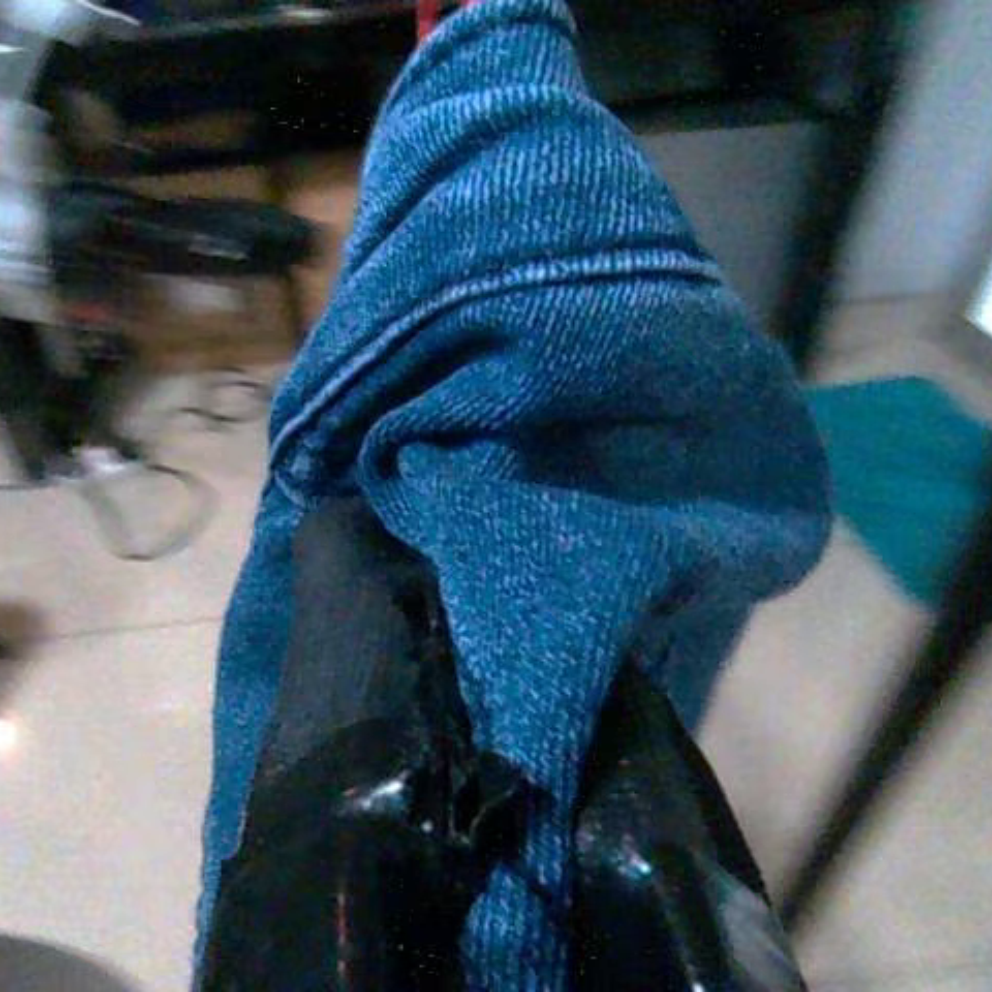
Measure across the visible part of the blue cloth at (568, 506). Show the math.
True span ≈ 6.8 cm
Endpoints: (270, 433), (808, 566)
Apparent span = sqrt((808 - 270)^2 + (566 - 433)^2) = 554 px
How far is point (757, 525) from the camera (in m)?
0.092
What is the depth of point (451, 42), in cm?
10.3
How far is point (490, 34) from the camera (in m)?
0.101
